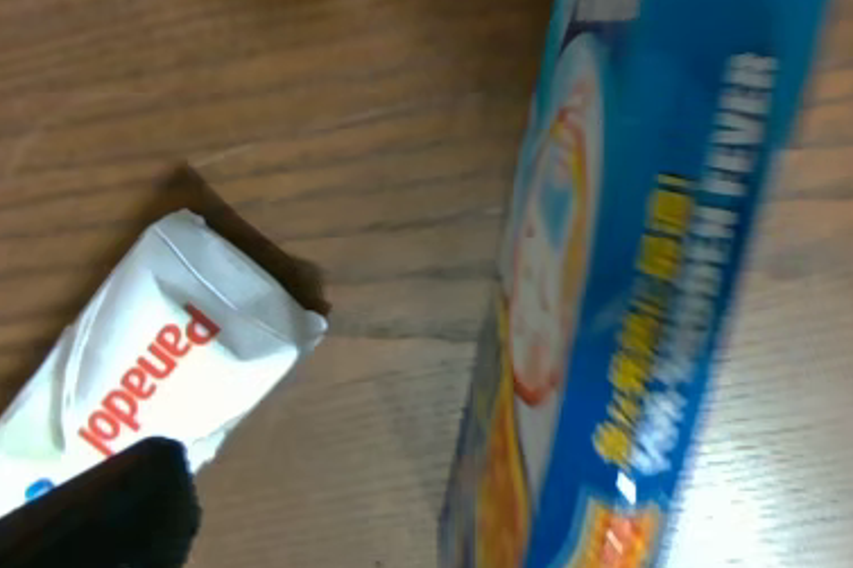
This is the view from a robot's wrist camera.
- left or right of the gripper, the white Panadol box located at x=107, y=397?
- Left
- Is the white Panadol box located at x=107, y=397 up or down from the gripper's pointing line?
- Down
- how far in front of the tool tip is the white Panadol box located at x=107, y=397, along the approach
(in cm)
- About 7.1 cm
